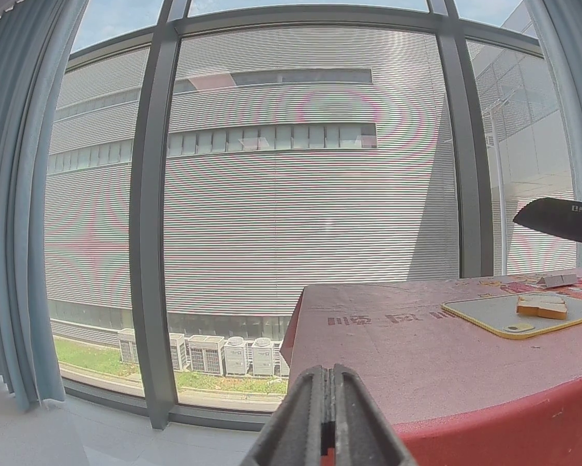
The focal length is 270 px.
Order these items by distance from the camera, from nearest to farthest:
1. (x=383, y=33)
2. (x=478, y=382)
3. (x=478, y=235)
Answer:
(x=478, y=382), (x=478, y=235), (x=383, y=33)

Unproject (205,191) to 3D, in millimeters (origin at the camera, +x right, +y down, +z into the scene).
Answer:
(-395, -191, 1223)

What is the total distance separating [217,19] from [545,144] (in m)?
1.814

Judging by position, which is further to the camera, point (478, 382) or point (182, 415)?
point (182, 415)

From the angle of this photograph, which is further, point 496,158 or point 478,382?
point 496,158

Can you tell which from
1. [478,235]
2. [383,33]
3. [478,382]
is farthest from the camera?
[383,33]

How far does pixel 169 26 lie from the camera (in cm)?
112.7

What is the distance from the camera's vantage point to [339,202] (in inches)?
45.72

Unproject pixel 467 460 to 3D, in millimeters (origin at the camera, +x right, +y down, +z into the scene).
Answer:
(116, 156, 125)

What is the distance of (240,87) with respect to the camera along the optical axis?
1206 millimetres

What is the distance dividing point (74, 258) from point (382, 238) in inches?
62.52

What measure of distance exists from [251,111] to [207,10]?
736 mm

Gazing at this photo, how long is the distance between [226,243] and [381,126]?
883 millimetres

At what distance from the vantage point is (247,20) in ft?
3.769

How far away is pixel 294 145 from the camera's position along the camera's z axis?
1.179 metres

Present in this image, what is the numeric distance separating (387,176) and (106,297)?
1.502 metres

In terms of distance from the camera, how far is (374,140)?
1146mm

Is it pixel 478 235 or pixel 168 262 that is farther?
pixel 168 262

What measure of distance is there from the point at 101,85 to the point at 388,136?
5.169ft

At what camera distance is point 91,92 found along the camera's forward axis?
125.6cm

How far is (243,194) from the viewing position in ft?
3.949

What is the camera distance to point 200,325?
4.031 ft

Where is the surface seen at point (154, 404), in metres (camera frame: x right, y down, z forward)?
(-0.657, 0.796, 1.077)
